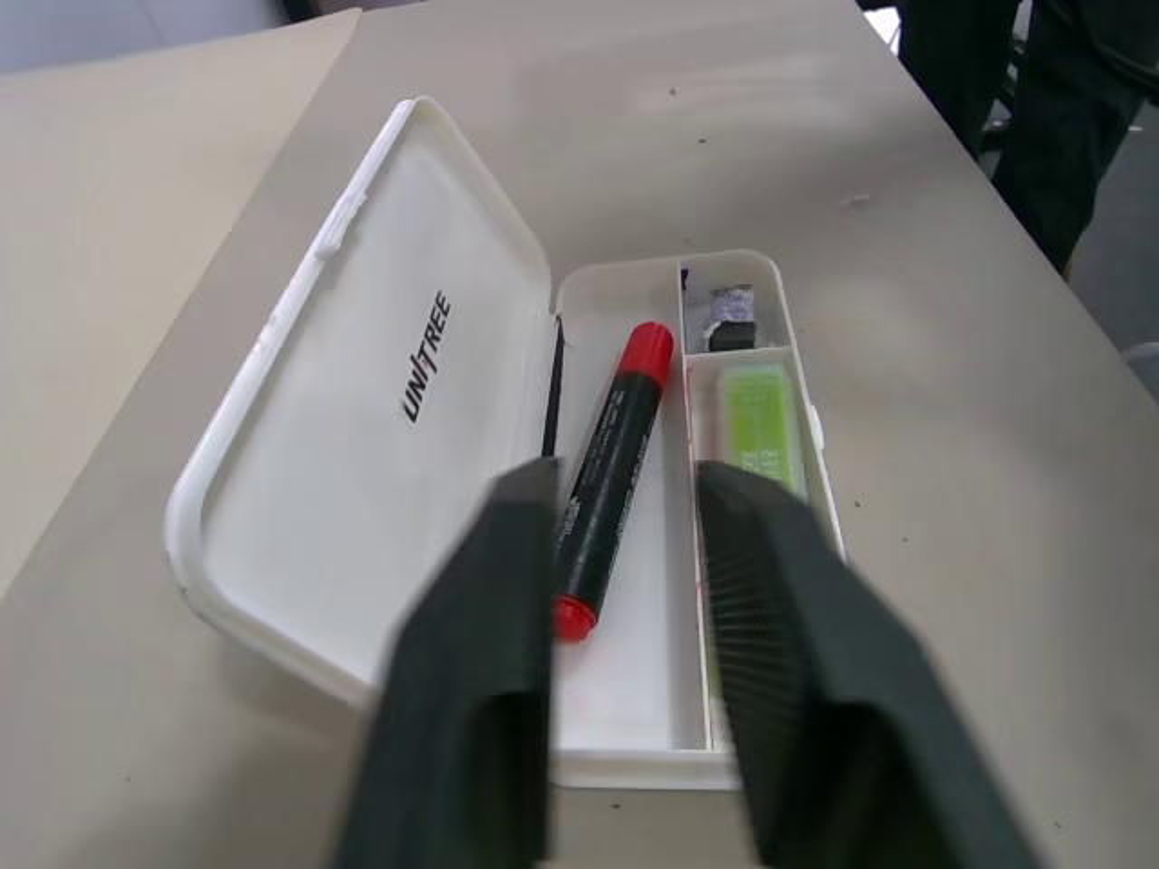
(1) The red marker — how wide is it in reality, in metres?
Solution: Approximately 0.018 m.
